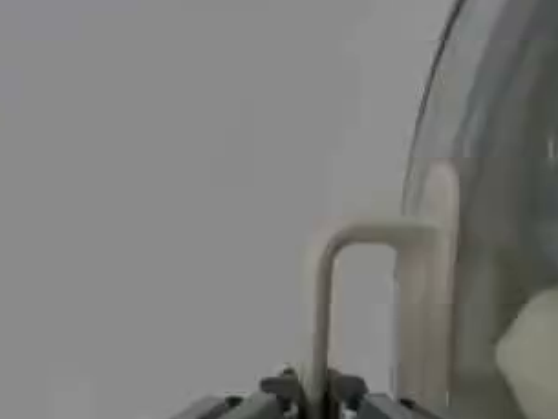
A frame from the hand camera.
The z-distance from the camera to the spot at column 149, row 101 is 20 in.
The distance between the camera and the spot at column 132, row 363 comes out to 21 in.
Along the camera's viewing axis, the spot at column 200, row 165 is 20 in out.
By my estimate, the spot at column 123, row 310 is 21 in from the camera.
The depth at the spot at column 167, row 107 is 20 in.
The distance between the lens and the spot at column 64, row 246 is 20 in.
